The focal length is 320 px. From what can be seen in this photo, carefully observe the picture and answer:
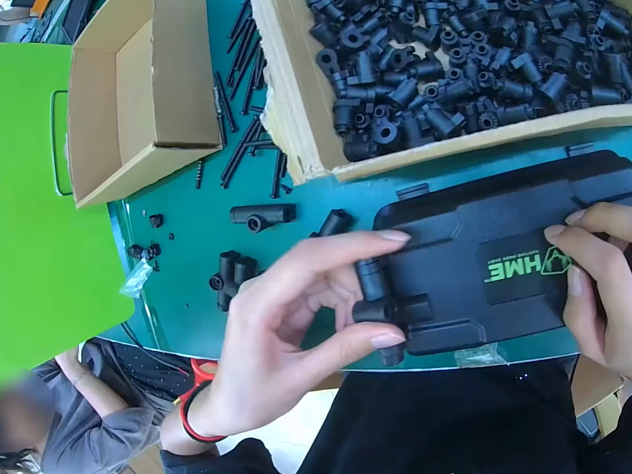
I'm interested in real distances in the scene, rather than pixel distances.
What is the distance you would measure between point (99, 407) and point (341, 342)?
71.1cm

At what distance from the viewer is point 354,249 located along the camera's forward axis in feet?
0.450

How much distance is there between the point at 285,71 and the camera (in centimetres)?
15.2

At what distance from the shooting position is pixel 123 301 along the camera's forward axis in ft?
1.096

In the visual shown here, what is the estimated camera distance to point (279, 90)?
0.154 metres

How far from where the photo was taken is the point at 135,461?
1.654 ft

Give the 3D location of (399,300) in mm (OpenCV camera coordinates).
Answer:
(47, 36, 172)

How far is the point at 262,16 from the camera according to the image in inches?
5.93

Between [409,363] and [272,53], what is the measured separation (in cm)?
22.3

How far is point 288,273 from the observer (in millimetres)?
140

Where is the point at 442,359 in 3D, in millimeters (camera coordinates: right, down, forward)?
(90, 88, 200)

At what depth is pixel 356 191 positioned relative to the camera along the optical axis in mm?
205

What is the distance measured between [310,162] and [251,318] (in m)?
0.081

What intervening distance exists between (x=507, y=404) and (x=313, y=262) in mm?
255

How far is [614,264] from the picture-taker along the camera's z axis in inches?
3.23

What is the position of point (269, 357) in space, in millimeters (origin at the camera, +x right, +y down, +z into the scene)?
(-23, 59, 147)
